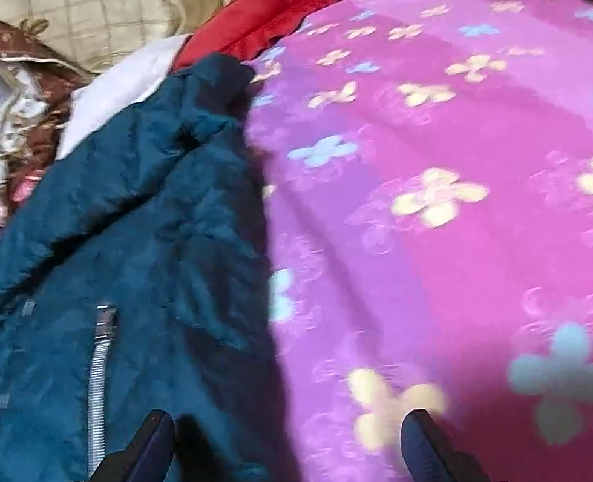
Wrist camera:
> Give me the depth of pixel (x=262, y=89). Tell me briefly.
It's about 406 millimeters away.
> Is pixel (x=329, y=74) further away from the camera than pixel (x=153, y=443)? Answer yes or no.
Yes
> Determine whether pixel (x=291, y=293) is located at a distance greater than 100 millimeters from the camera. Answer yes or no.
Yes
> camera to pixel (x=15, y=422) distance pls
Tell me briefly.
The camera is 189 millimeters from pixel (x=15, y=422).
